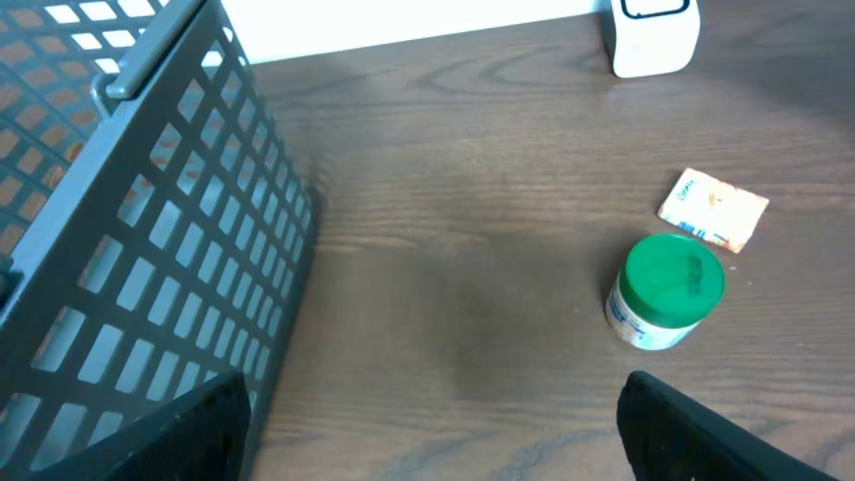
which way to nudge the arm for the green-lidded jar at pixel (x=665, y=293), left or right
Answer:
Right
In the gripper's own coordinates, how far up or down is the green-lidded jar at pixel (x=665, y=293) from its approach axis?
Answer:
Down: 9.1 centimetres
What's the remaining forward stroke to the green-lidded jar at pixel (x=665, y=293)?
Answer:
Roughly 18.0 centimetres
